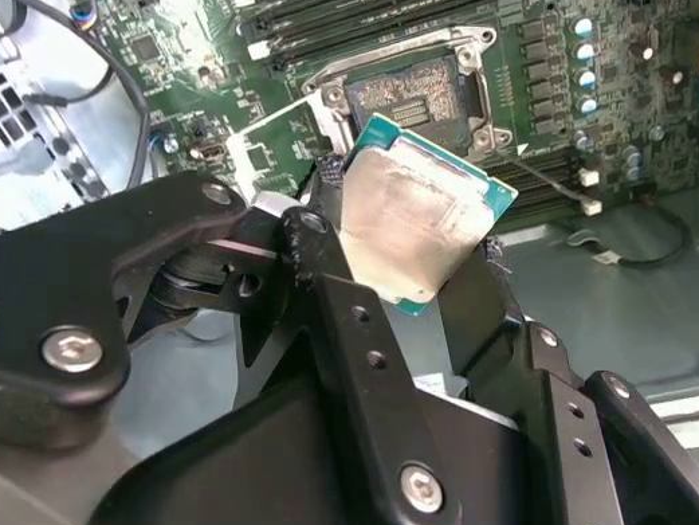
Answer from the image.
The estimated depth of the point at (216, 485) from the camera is 6 centimetres.
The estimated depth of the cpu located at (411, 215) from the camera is 14 centimetres.
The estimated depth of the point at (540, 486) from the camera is 8 centimetres.
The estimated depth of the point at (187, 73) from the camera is 28 centimetres.
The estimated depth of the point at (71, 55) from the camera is 29 centimetres.
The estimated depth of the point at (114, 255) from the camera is 8 centimetres.
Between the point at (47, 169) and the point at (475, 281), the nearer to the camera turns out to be the point at (475, 281).
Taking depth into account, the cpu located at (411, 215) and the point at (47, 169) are 17 centimetres apart.
